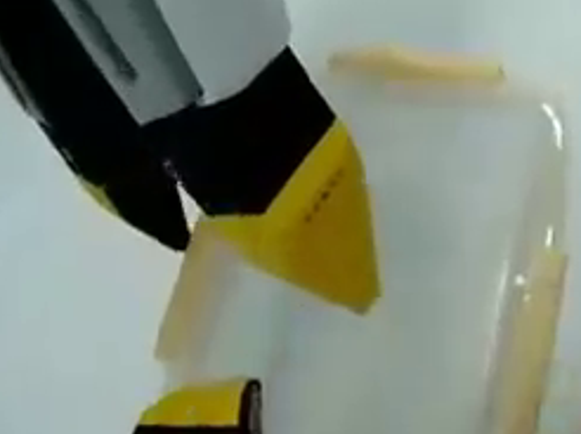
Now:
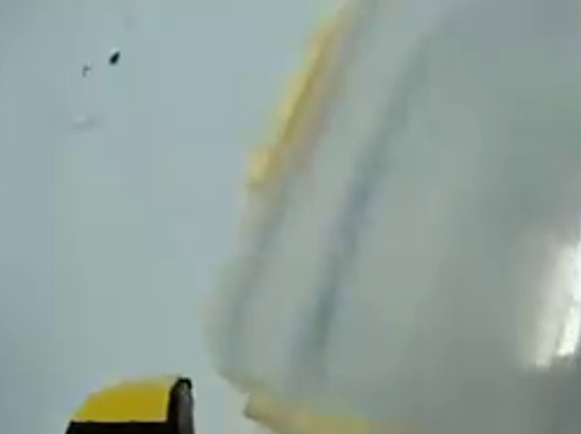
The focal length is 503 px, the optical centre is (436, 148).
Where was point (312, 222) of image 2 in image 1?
out of view
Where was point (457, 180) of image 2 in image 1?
out of view
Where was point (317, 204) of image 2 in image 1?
out of view
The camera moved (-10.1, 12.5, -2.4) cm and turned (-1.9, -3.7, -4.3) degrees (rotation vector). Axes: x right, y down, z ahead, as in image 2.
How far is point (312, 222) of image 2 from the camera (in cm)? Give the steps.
In image 1: out of view, so can't triangulate
Depth ≈ 20.9 cm
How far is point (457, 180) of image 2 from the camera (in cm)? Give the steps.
In image 1: out of view, so can't triangulate
Depth ≈ 20.4 cm
